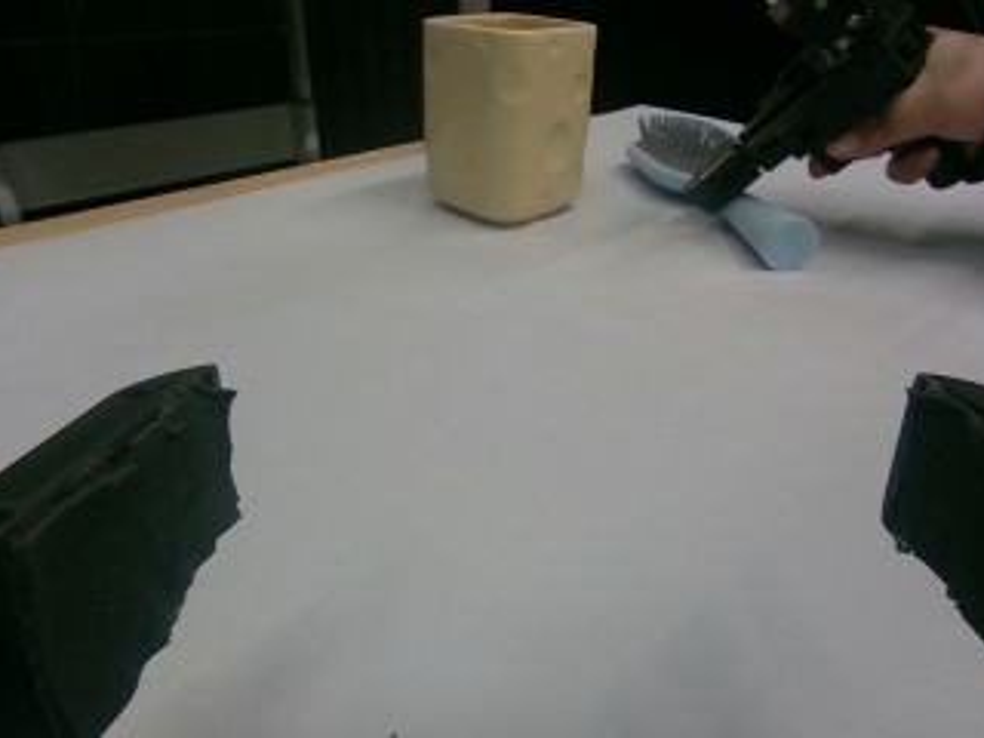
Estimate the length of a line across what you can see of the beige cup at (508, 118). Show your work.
Physical size ≈ 10.0 cm
Endpoints: (425, 118), (588, 118)
Size in pixels = 588 - 425 = 163 px
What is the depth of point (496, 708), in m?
0.15
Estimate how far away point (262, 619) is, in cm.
17.3
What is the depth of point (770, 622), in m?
0.18
